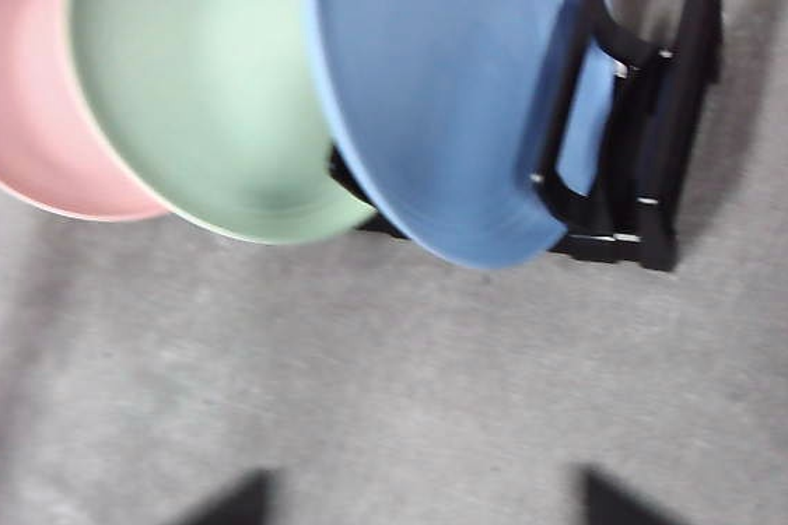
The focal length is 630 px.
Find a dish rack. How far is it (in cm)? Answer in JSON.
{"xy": [624, 223], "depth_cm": 31.6}
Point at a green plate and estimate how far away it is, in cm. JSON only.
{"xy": [198, 90], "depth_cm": 34.6}
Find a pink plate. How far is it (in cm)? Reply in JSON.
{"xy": [34, 140], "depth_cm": 42.2}
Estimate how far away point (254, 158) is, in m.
0.363
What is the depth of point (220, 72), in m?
0.352
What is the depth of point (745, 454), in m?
0.287
